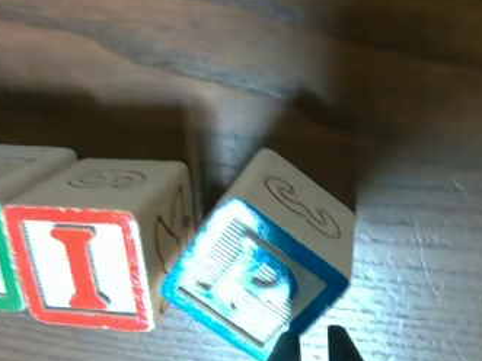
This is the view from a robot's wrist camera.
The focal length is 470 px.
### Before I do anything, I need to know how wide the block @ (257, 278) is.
3.0cm wide.

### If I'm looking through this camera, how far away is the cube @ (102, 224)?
About 9.4cm.

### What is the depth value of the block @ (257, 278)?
The block @ (257, 278) sits about 9.4cm away.

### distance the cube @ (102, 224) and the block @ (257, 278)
The distance is about 3.3cm.

